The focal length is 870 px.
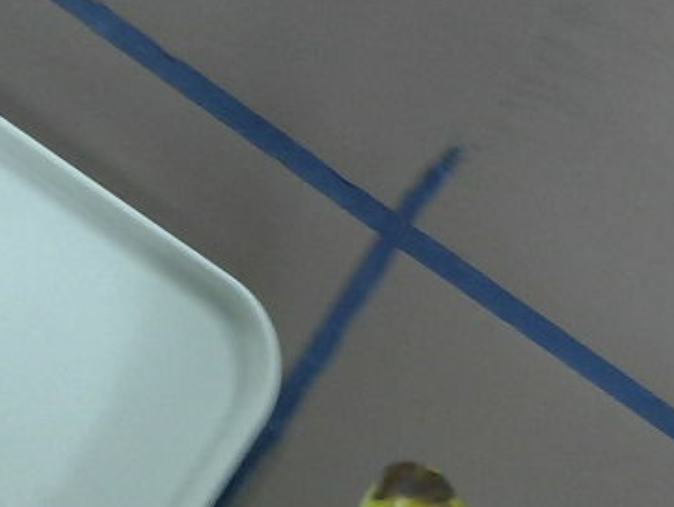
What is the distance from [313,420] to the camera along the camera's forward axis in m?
0.31

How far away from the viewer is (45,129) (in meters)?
0.31

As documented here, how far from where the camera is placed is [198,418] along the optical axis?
0.977ft

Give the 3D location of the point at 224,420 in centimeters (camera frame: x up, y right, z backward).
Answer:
(-5.7, -3.9, -29.8)

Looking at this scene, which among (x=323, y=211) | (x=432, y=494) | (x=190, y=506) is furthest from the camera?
(x=323, y=211)

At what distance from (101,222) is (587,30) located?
196 mm

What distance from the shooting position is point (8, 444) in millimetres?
291

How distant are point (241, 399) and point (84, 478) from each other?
58 millimetres

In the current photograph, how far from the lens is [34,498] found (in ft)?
0.95

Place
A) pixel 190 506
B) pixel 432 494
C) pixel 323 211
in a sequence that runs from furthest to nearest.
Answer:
pixel 323 211 → pixel 190 506 → pixel 432 494

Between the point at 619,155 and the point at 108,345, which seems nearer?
the point at 108,345

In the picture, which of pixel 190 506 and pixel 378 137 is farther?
pixel 378 137

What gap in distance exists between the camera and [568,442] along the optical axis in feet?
1.03

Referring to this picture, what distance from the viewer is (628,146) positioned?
0.33 metres

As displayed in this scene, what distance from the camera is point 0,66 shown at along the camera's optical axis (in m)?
0.31

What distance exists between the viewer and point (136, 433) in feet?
0.97

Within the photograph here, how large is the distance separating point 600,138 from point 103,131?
18.5cm

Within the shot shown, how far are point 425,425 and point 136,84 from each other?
6.30 inches

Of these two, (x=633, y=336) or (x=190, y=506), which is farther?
(x=633, y=336)

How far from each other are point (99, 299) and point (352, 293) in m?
0.09

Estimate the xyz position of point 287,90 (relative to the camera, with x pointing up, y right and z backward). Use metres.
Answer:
(0.059, -0.018, -0.319)

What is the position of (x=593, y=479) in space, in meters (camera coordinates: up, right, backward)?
(-0.083, 0.094, -0.315)

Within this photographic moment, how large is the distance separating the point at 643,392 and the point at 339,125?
0.494 feet
